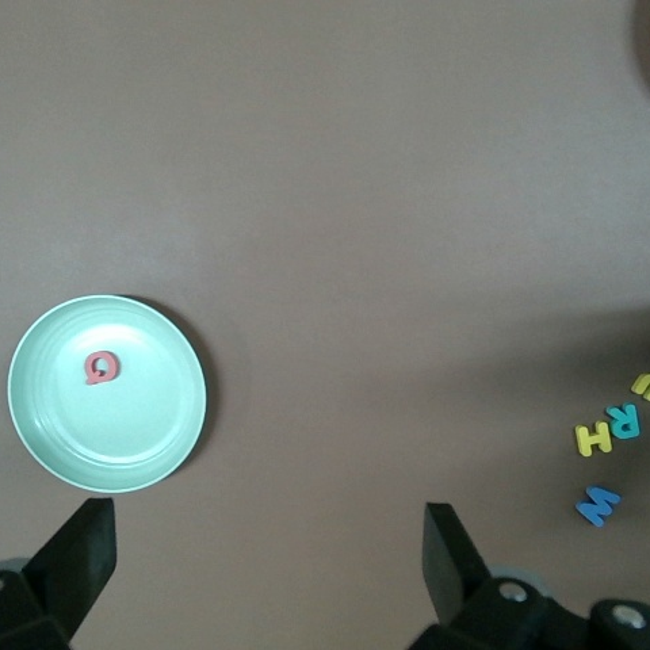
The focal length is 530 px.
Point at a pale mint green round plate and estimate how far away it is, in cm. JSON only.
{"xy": [117, 434], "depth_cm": 53.9}
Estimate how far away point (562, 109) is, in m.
0.501
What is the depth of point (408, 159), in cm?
50.9
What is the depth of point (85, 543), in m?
0.129
